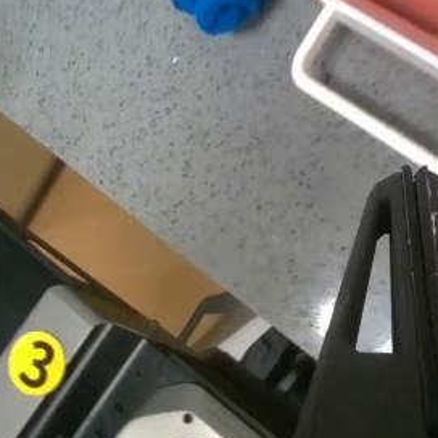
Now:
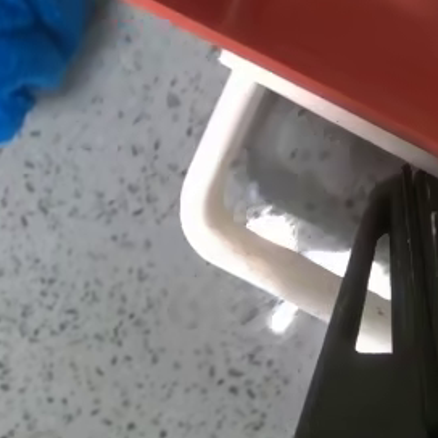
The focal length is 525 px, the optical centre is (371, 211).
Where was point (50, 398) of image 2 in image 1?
[206, 183]
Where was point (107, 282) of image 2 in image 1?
[249, 120]
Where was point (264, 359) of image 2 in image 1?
[319, 166]
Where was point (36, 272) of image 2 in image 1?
[216, 114]
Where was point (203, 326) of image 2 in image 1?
[292, 145]
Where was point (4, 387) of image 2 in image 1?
[184, 175]
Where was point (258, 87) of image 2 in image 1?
[337, 8]
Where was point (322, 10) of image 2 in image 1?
out of view
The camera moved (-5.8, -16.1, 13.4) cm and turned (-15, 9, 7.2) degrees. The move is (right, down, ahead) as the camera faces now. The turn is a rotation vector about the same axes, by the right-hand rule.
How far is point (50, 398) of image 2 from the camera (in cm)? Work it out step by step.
In image 1: (206, 183)
Lens distortion: small
With the camera's turn undone = (206, 183) rotated by (15, -9, -7.2) degrees = (87, 63)
Shift in y = 63 − 398 = -335 px
Pixels from centre = 63 − 211 = -148 px
Depth = (focal length × move down − pixels from centre × move ahead) / shift = (525 × (-16.1) − (-148) × 13.4) / (-335) = (-8452.5 − (-1983.2)) / (-335) = -6469.3 / (-335) = 19.3 cm
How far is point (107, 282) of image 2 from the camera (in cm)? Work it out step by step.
In image 1: (249, 120)
Lens distortion: small
With the camera's turn undone = (249, 120) rotated by (15, -9, -7.2) degrees = (121, -17)
Shift in y = -17 − 282 = -299 px
Pixels from centre = -17 − 211 = -228 px
Depth = (focal length × move down − pixels from centre × move ahead) / shift = (525 × (-16.1) − (-228) × 13.4) / (-299) = (-8452.5 − (-3055.2)) / (-299) = -5397.3 / (-299) = 18.1 cm
